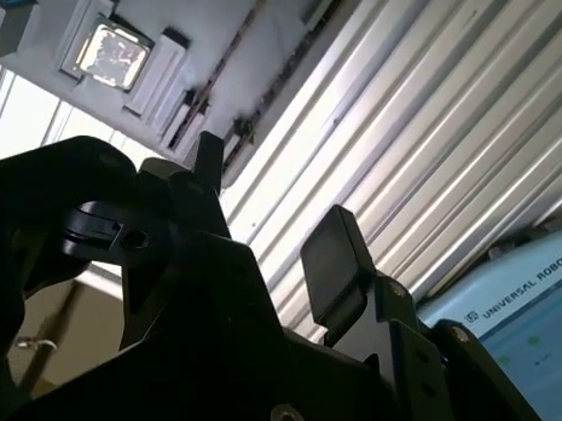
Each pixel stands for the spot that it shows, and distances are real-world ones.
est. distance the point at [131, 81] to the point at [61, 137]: 7cm
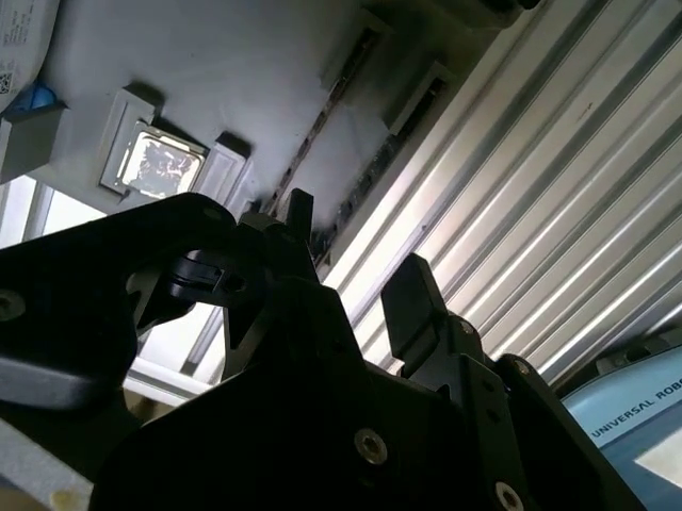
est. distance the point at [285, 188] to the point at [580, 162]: 16cm
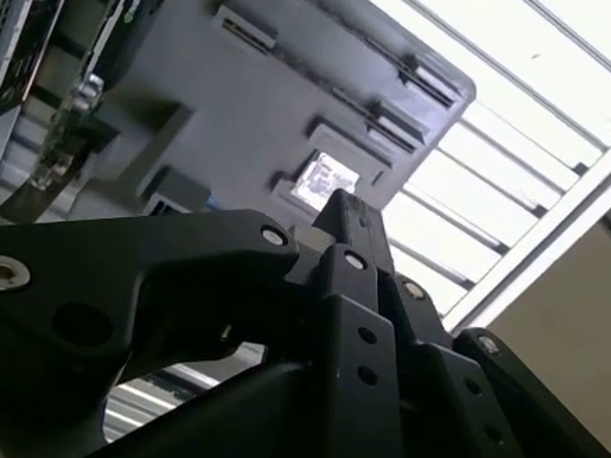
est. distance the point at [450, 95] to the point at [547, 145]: 8cm
